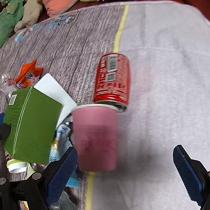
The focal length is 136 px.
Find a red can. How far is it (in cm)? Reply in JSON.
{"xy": [112, 79], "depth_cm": 20.2}
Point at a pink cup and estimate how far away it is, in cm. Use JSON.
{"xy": [95, 137], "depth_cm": 16.9}
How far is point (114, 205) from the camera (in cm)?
18.0
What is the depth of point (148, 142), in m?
0.21
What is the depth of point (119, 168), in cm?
20.1
